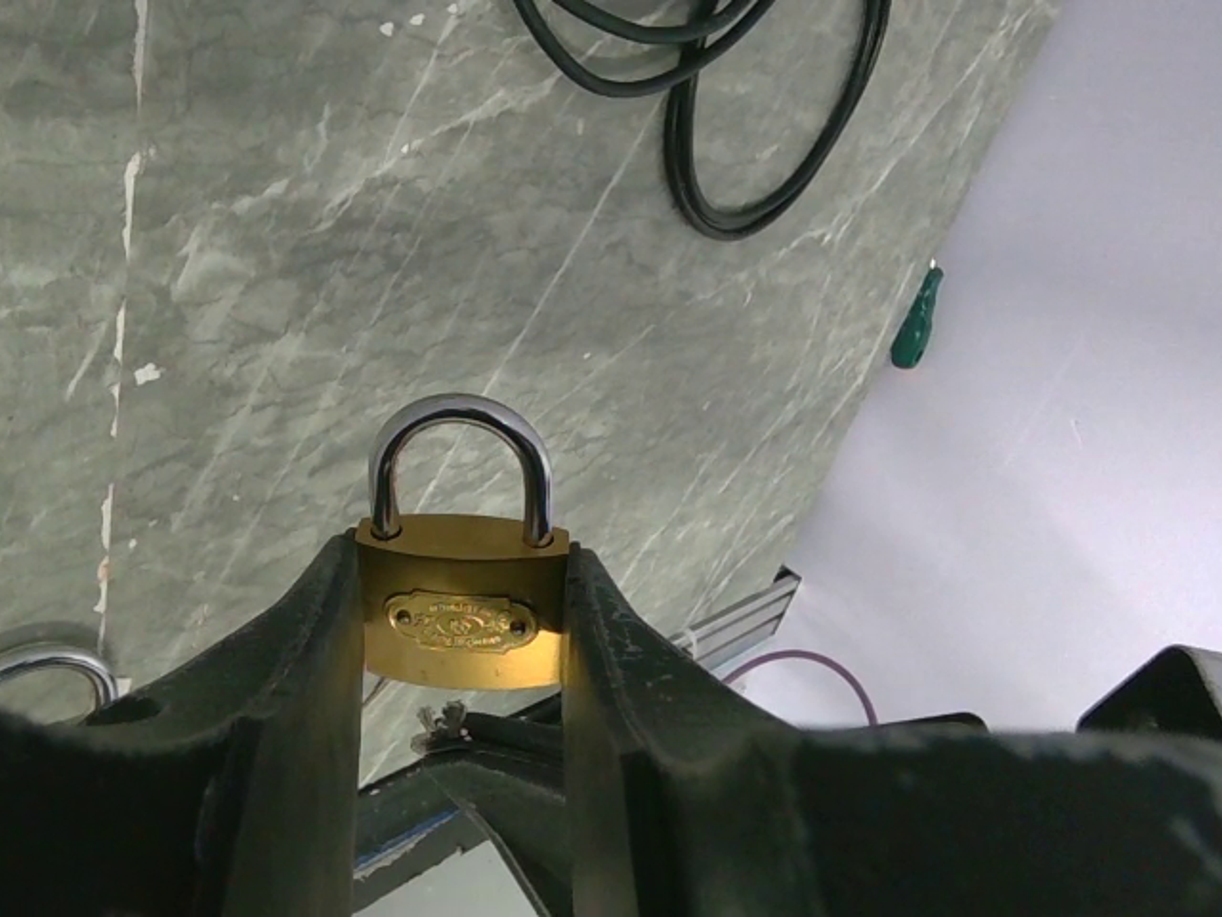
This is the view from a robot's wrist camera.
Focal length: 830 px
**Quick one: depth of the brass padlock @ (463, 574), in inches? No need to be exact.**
Maybe 5in.

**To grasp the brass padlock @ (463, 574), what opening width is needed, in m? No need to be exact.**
Somewhere near 0.04m.

